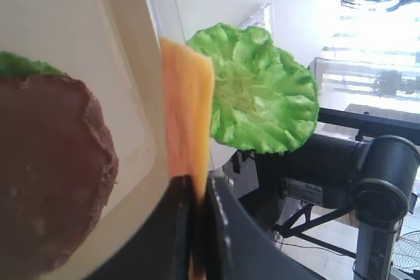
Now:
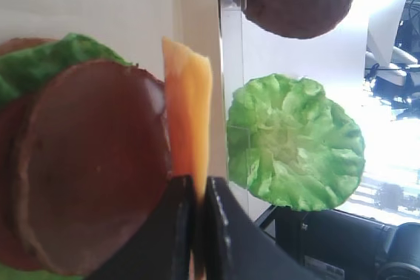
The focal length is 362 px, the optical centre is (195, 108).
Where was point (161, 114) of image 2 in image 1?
[82, 114]
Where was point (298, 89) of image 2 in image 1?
[245, 38]
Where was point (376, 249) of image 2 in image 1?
[350, 166]
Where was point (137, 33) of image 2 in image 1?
[47, 15]
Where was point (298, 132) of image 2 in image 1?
[251, 81]
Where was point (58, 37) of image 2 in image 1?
out of view
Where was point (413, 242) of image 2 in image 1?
[386, 157]
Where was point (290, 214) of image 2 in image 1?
hidden
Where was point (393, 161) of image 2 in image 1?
[389, 52]
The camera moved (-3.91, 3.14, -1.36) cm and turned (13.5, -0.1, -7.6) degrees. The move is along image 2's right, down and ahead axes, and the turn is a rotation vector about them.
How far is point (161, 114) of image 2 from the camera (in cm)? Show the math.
Match in image 1: (82, 114)
Lens distortion: small
Without the rotation = (82, 114) rotated by (-13.5, 0.1, 7.6) degrees = (74, 185)
Shift in x = 74 - 161 = -87 px
Pixels from centre = 74 - 195 = -121 px
Depth = (focal length · move right - pixels from centre · move ahead) / shift = (362 · (-3.91) - (-121) · (-1.36)) / (-87) = (-1415.42 - 164.56) / (-87) = -1579.98 / (-87) = 18.2 cm
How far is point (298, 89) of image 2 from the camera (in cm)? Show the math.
Match in image 1: (245, 38)
Lens distortion: small
Without the rotation = (245, 38) rotated by (-13.5, 0.1, 7.6) degrees = (248, 131)
Shift in x = 248 - 298 = -50 px
Pixels from centre = 248 - 195 = 53 px
Depth = (focal length · move right - pixels from centre · move ahead) / shift = (362 · (-3.91) - 53 · (-1.36)) / (-50) = (-1415.42 - (-72.08)) / (-50) = -1343.34 / (-50) = 26.9 cm
